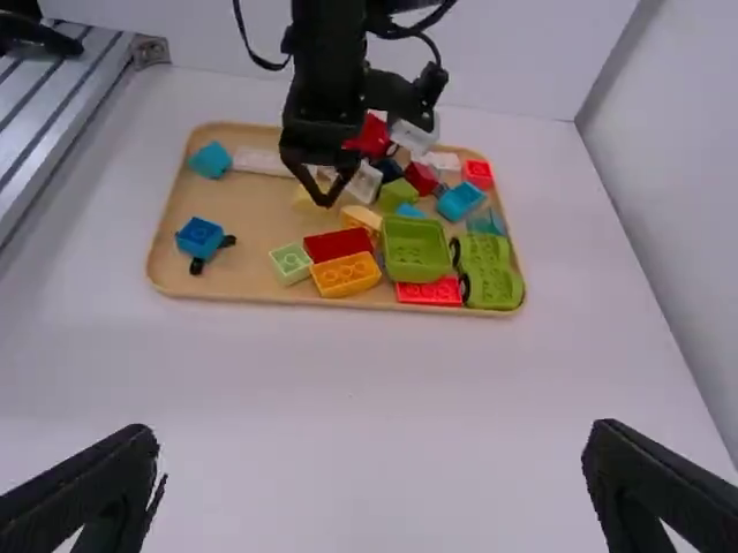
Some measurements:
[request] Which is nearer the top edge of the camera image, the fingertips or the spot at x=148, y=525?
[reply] The fingertips.
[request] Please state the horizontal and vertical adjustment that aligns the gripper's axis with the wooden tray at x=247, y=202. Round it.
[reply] 14 centimeters to the left and 7 centimeters down.
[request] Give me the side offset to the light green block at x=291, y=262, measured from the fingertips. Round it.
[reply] 8 centimeters to the left.
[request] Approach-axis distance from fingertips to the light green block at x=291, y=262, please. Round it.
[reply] 33 centimeters.
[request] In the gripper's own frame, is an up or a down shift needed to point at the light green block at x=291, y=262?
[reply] Down.
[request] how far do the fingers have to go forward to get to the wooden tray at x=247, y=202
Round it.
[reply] 42 centimeters.
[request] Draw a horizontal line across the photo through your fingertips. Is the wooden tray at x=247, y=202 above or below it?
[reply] Above.
